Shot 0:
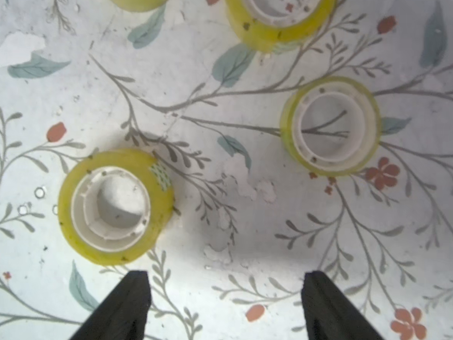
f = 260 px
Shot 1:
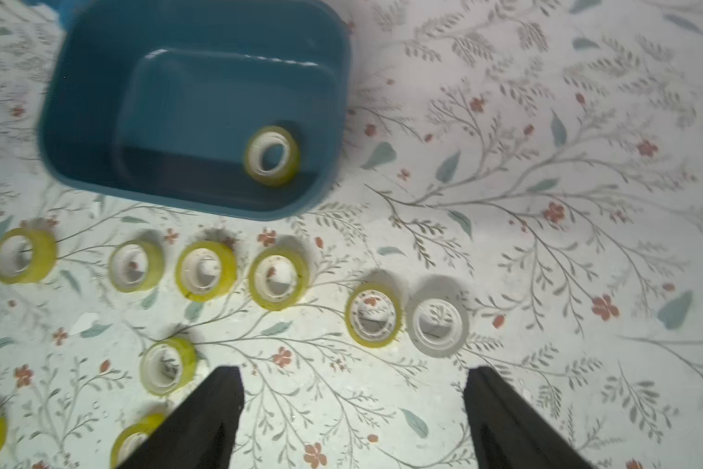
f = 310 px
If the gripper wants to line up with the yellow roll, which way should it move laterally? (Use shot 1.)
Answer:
left
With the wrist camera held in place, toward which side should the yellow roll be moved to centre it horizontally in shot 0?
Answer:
right
